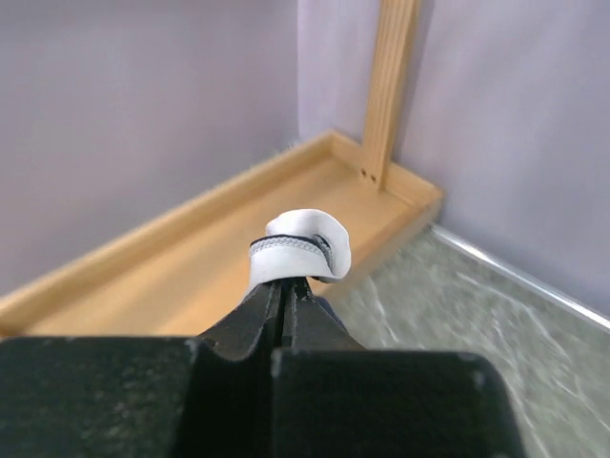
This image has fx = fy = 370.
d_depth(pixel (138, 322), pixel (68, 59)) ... 6 centimeters.
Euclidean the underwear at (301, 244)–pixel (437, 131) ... 47 centimeters.
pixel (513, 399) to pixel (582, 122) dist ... 31 centimeters.
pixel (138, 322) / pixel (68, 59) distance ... 30 centimeters.
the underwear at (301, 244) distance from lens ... 13 centimeters.
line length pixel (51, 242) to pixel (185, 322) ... 20 centimeters.
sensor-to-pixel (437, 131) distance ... 53 centimeters.
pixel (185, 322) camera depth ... 45 centimeters.
